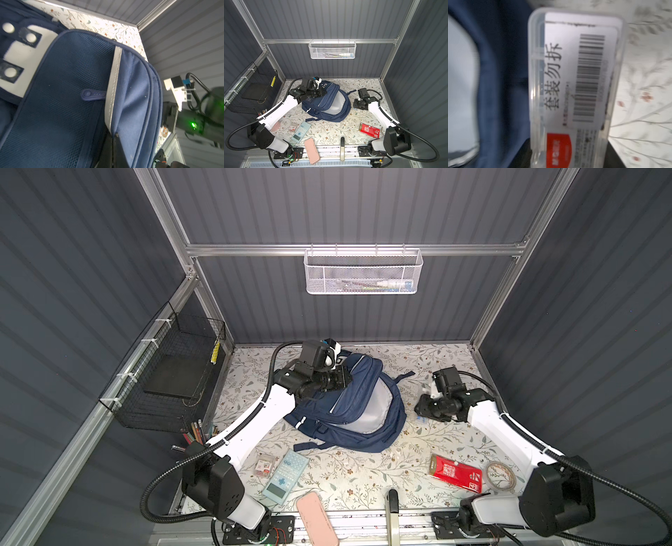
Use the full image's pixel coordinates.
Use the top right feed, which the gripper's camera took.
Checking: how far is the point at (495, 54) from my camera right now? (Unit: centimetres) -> approximately 13.3 cm
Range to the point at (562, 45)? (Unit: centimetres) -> approximately 6.0 cm
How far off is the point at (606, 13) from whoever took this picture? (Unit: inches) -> approximately 7.0 in
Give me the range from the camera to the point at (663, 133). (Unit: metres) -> approximately 0.182 m
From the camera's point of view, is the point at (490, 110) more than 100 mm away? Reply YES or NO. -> YES
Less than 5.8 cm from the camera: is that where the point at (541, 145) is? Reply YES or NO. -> NO
